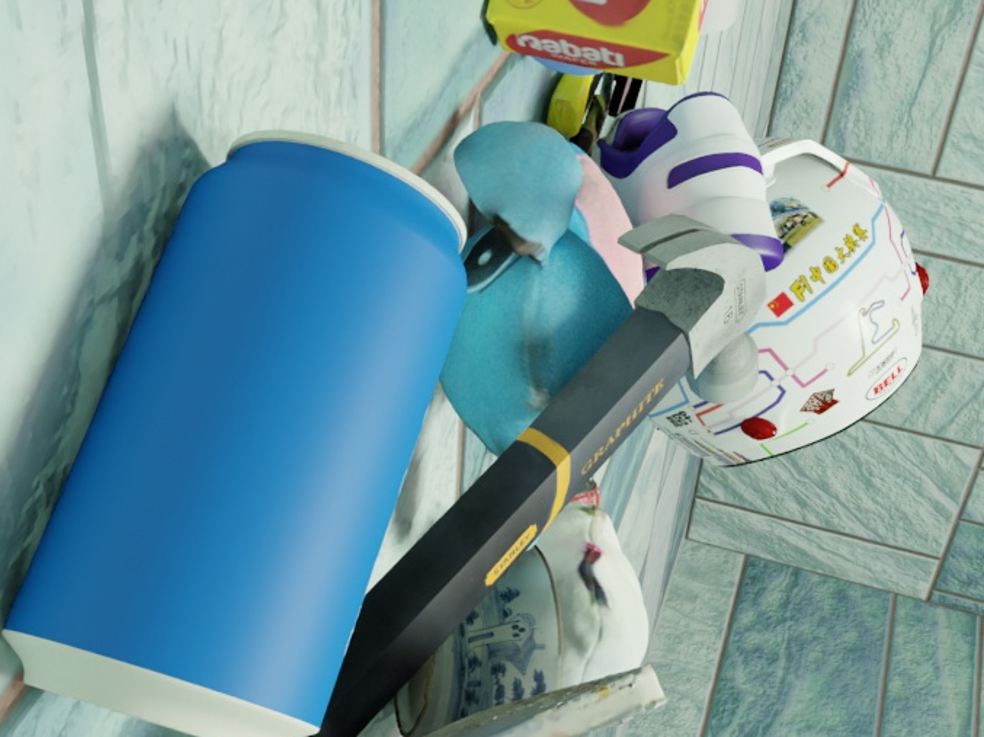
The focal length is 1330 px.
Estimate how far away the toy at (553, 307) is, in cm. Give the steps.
Edge pixels: (516, 120), (497, 456)
Real span: about 16.5 cm
Span in the image = sqrt((516 - 497)^2 + (456 - 120)^2) = 337 px
Depth = focal length * real span / span in the image = 1330 * 16.5 / 337 = 65.1 cm
